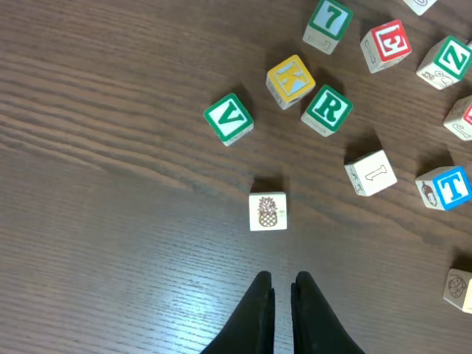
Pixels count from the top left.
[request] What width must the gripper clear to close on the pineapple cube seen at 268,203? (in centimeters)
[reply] About 2.9 cm.
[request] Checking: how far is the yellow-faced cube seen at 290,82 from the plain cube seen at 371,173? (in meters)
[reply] About 0.101 m.
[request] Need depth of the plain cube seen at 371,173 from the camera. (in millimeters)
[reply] About 267 mm.
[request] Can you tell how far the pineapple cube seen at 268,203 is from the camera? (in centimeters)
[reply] About 25.9 cm.
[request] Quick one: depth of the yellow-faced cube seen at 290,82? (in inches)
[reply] About 10.3 in.
